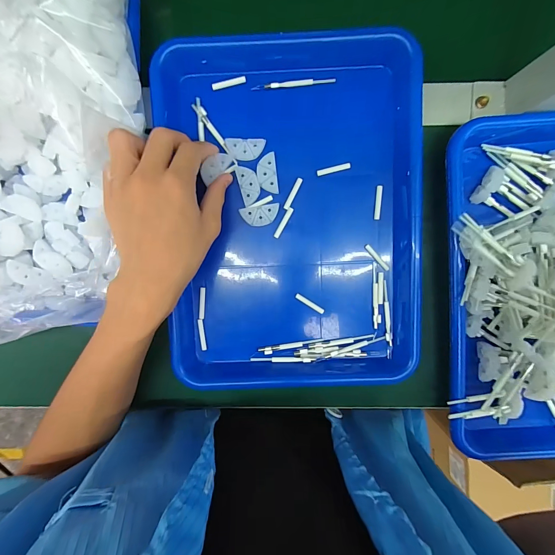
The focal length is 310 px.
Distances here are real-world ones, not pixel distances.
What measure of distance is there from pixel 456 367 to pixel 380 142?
0.236m

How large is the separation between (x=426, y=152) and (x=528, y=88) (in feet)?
0.299

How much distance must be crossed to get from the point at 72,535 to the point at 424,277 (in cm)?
35.1

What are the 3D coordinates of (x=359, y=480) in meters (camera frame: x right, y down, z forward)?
(0.065, 0.161, 0.243)

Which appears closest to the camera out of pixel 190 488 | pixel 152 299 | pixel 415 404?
pixel 190 488

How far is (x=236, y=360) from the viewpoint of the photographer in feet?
1.086

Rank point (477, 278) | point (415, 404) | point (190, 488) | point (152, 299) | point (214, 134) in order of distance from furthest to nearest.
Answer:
point (415, 404) > point (214, 134) > point (477, 278) > point (152, 299) > point (190, 488)

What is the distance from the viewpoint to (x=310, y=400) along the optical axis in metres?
0.363

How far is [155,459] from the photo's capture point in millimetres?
243

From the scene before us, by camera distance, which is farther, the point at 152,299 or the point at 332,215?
the point at 332,215

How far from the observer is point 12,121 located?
0.264m

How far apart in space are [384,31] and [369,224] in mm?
175

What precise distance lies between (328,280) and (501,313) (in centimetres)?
17.2

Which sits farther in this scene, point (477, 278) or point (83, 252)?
point (83, 252)

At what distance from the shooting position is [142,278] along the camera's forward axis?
24.2 cm

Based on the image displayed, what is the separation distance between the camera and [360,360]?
0.331m

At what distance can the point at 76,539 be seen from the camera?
17.3cm

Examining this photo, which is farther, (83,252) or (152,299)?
(83,252)

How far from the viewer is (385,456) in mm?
272

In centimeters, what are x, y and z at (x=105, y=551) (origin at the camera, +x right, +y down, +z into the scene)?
(-9.5, 15.1, 16.9)

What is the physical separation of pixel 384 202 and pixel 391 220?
0.020 meters

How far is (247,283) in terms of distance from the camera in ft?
1.068

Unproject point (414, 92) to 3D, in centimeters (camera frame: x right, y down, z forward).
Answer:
(12.5, -16.8, 27.9)
